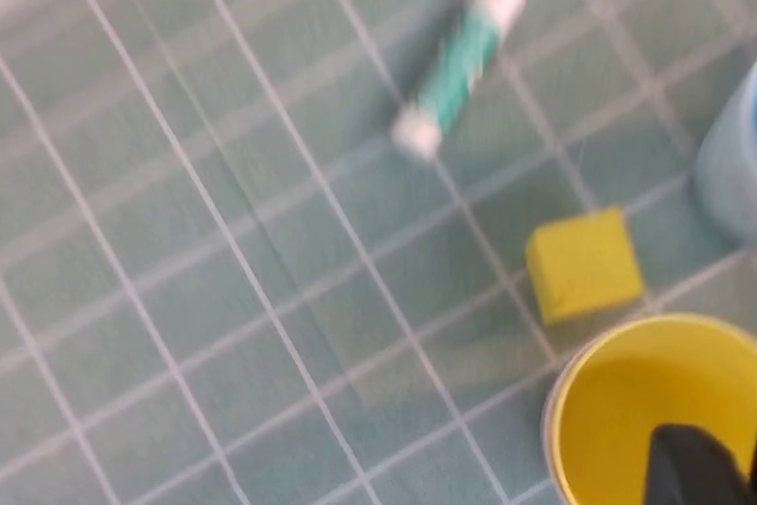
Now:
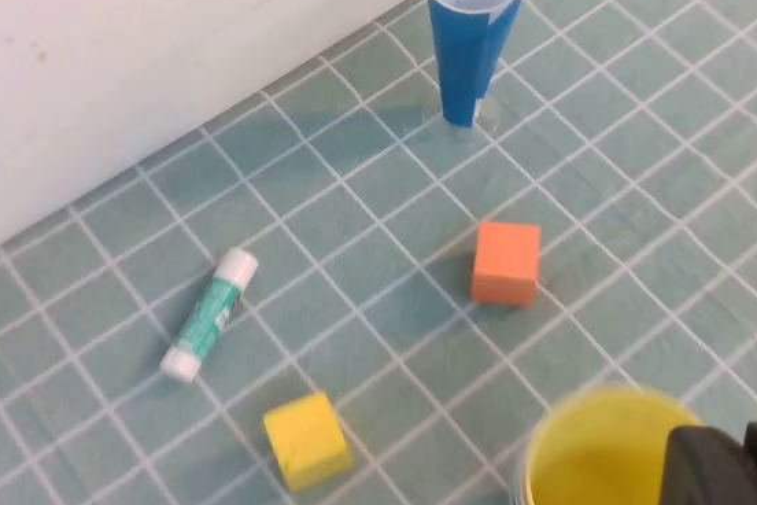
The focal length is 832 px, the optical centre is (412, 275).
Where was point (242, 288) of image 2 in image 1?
[502, 36]
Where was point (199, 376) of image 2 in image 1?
[437, 154]
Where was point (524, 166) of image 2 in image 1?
out of view
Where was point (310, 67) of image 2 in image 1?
out of view
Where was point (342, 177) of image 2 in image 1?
out of view
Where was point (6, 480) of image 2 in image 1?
[195, 255]
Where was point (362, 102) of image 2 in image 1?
out of view
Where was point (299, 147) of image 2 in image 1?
out of view
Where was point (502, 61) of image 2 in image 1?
out of view
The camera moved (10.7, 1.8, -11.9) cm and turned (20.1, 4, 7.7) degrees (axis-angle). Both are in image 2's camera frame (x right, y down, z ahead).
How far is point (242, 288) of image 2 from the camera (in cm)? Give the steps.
In image 1: (502, 36)
Lens distortion: small
Without the rotation = (502, 36) rotated by (-20.1, -4, -7.7) degrees = (429, 328)
Parallax in x = 429 − 242 = 187 px
Pixels from centre = 429 − 412 = 17 px
Depth = (focal length × move right − pixels from centre × move ahead) / parallax = (832 × 10.7 − 17 × (-11.9)) / 187 = (8902.4 − (-202.3)) / 187 = 9104.7 / 187 = 48.7 cm
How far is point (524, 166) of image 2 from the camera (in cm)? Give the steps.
In image 1: out of view, so can't triangulate
Depth by eye ≈ 54.3 cm
